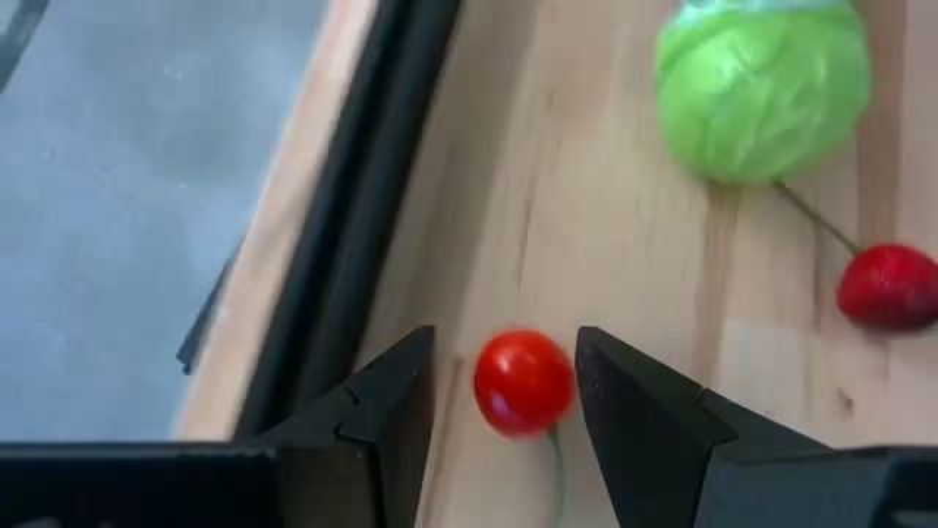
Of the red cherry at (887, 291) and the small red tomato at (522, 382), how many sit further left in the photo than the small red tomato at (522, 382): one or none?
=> None.
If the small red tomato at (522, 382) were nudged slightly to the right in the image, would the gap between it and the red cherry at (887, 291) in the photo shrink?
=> Yes.
